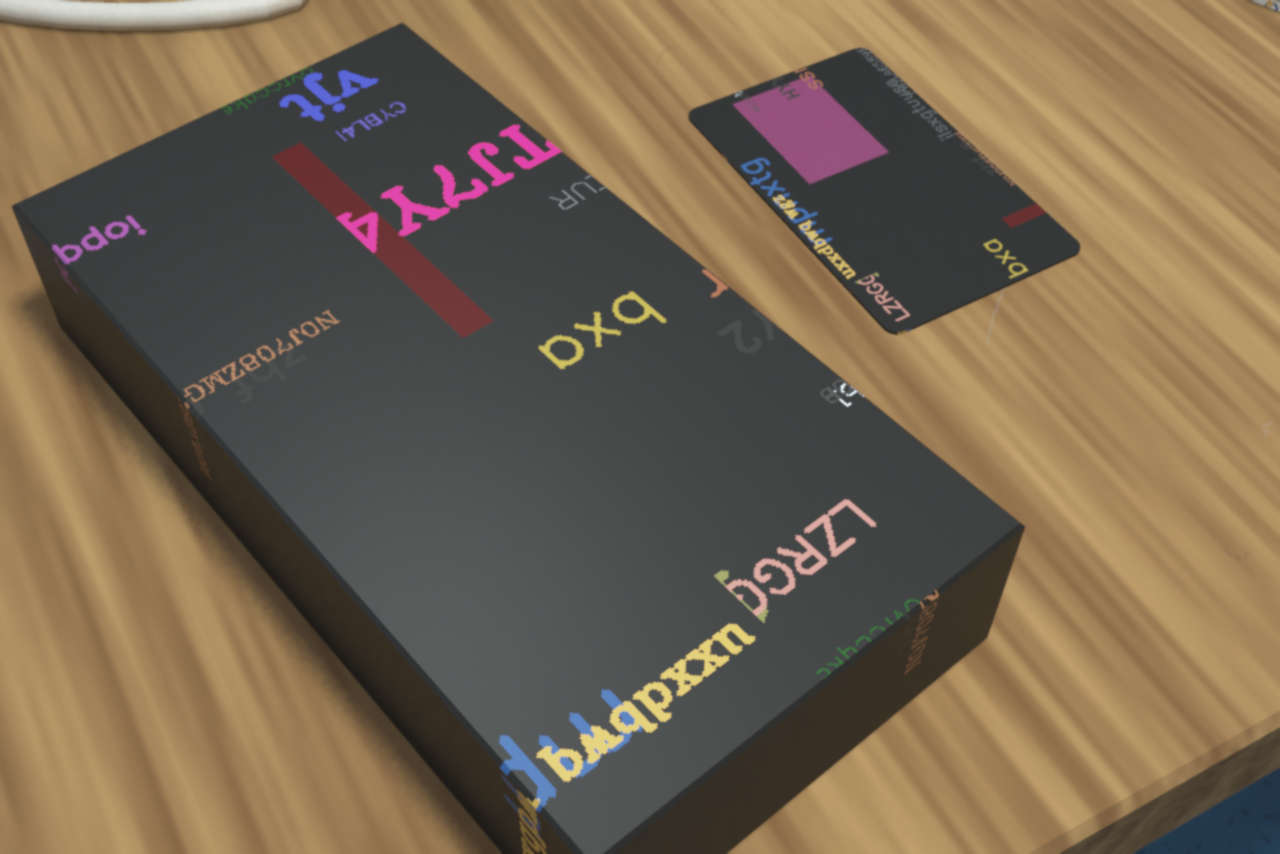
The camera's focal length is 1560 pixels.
From the viewpoint of this photo, pixel column 858, row 509 is two hundred fifty-nine millimetres away.
From the viewpoint of this photo, pixel column 436, row 598 is two hundred forty-seven millimetres away.
From the viewpoint of this photo, the card at column 883, row 189 is three hundred sixty-two millimetres away.
From the viewpoint of this photo, pixel column 642, row 397 is two hundred seventy-four millimetres away.
From the viewpoint of this photo, the box at column 519, row 454 is two hundred sixty-six millimetres away.
From the viewpoint of this photo, pixel column 921, row 578 is two hundred fifty millimetres away.
The distance between the lens and pixel column 862, row 364 is three hundred twenty-nine millimetres.
From the viewpoint of this photo, pixel column 357, row 517 is two hundred fifty-seven millimetres away.
